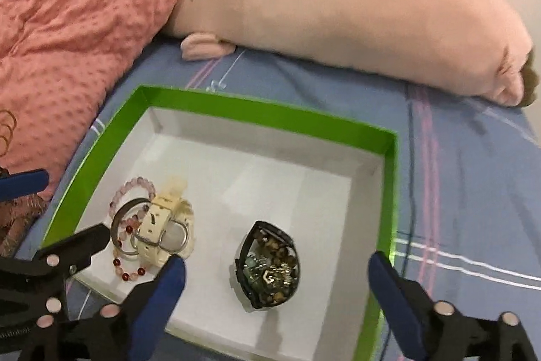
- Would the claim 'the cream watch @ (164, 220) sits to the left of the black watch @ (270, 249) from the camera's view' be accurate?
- yes
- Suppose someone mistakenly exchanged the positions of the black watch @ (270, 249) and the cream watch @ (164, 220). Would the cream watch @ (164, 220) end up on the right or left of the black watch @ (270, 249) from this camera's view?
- right
